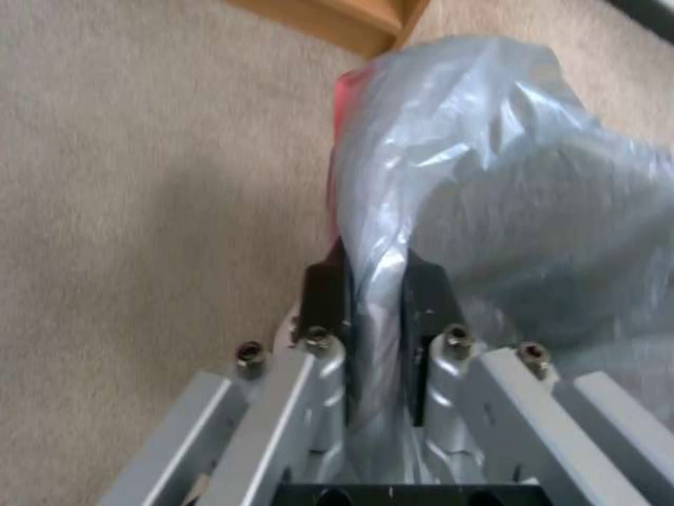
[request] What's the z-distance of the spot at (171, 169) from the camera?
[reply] 34.9 centimetres
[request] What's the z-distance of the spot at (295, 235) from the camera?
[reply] 38.7 centimetres
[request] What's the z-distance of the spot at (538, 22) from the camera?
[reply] 69.2 centimetres
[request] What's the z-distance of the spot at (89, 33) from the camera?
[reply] 34.4 centimetres
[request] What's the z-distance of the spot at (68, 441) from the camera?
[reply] 27.4 centimetres
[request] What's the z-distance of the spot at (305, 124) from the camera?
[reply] 41.9 centimetres
